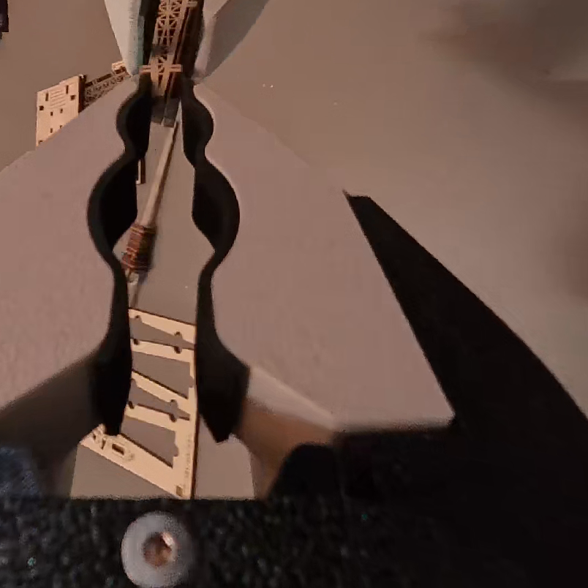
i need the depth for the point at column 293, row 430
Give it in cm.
It's roughly 7.4cm from the lens.
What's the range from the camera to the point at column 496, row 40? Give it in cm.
Looks like 24.0cm.
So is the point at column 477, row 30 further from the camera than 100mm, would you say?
Yes
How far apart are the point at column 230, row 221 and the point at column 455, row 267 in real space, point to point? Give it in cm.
Somewhere around 18.1cm.
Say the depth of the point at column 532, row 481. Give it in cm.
Somewhere near 7.2cm.
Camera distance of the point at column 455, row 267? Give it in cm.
Depth: 25.9cm.
